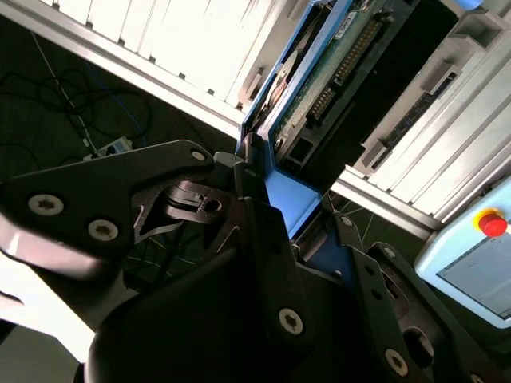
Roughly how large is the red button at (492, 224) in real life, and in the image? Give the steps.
Real span: about 2.8 cm
Edge pixels: (484, 233), (501, 217)
Span in the image = sqrt((501 - 484)^2 + (233 - 217)^2) = 23 px
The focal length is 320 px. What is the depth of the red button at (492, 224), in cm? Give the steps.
Distance from the camera = focal length * real span / span in the image = 320 * 2.8 / 23 = 39.0 cm
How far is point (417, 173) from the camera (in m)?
0.433
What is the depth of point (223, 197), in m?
0.112
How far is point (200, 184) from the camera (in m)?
0.106
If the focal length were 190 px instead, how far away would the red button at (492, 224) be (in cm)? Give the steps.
Distance from the camera = focal length * real span / span in the image = 190 * 2.8 / 23 = 23.1 cm
